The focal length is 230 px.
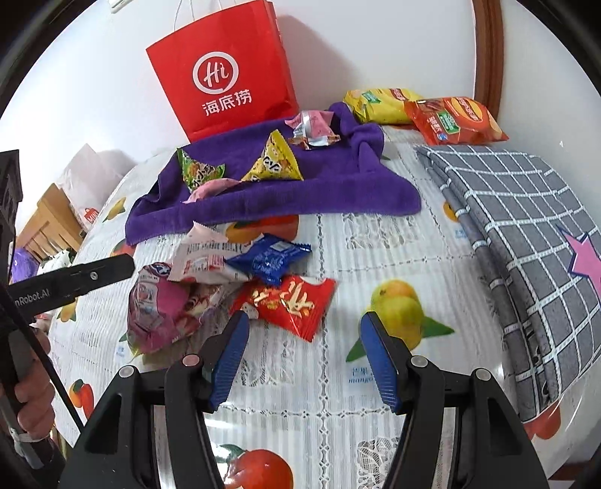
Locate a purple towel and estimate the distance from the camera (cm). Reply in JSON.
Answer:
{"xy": [337, 188], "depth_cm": 22.3}

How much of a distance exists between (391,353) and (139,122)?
2.317ft

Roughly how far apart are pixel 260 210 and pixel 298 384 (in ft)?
0.58

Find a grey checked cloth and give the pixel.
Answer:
[525, 226]

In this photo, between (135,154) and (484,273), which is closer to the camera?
(484,273)

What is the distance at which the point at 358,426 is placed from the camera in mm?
123

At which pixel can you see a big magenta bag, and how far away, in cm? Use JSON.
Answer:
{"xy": [162, 309], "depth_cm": 15.0}

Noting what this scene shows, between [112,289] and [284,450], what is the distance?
0.30 metres

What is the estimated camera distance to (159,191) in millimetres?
295

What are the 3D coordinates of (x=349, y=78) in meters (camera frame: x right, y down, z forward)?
(0.098, -0.389, 0.388)

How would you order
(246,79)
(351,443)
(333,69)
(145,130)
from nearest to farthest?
(351,443) → (246,79) → (333,69) → (145,130)

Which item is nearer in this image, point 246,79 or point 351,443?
point 351,443

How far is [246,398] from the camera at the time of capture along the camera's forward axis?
0.15 meters

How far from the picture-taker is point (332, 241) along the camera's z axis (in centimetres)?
21.9

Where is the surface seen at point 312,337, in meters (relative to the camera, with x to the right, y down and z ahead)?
(0.006, 0.060, 0.165)

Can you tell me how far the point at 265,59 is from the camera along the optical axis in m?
0.27

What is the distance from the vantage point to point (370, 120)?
338 mm

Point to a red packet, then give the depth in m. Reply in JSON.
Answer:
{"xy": [291, 301], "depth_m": 0.170}

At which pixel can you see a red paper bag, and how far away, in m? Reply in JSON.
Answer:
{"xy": [225, 72], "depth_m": 0.281}

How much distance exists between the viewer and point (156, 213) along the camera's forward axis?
0.25 m

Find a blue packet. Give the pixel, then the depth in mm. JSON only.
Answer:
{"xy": [269, 260], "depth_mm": 187}

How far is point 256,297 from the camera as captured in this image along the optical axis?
0.18 metres

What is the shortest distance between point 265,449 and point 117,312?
0.781 ft
